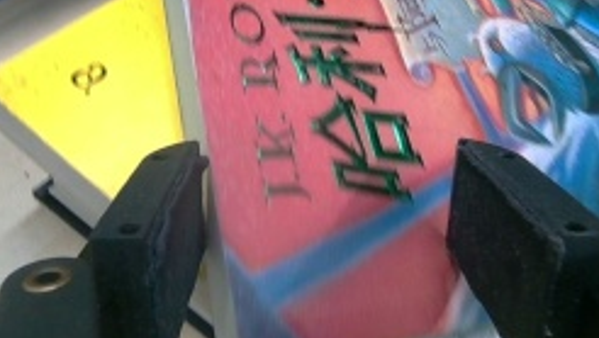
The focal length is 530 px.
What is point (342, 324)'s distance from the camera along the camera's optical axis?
86mm

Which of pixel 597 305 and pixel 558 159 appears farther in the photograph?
pixel 558 159

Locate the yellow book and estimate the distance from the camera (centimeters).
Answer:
(91, 86), 12.4 centimeters

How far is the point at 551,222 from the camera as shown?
0.069 m

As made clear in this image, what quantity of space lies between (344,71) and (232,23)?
2.6cm

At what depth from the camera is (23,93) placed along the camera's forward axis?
0.387ft

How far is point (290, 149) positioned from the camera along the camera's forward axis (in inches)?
3.84

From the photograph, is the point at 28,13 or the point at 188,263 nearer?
the point at 188,263

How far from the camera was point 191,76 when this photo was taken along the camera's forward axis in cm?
10.1

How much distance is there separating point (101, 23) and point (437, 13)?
9.2cm

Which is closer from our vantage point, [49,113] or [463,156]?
[463,156]

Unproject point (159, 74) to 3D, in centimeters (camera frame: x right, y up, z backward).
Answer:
(-3.6, 2.4, -13.2)

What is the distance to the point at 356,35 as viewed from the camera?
0.441ft

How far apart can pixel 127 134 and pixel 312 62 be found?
0.046m

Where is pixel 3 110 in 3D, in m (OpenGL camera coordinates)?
(-0.068, 0.013, -0.117)

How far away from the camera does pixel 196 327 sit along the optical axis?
153mm

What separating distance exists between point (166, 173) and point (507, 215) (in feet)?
0.165

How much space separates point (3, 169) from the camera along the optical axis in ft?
0.532
